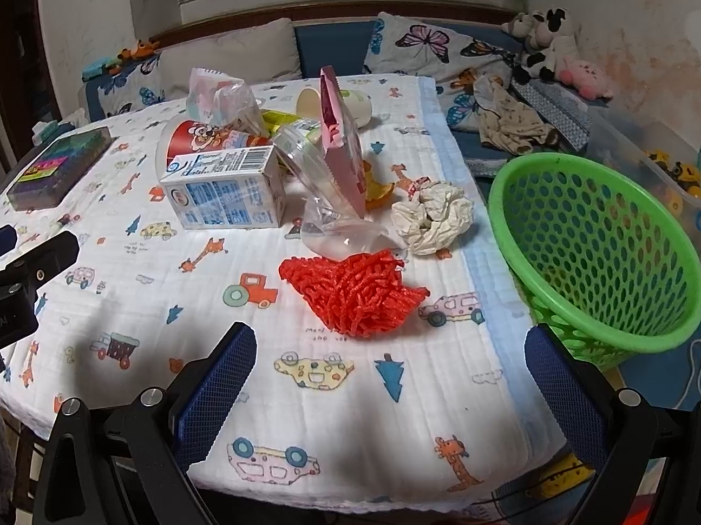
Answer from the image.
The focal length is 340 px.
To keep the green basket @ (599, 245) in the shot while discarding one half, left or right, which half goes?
left

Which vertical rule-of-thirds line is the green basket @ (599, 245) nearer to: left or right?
right

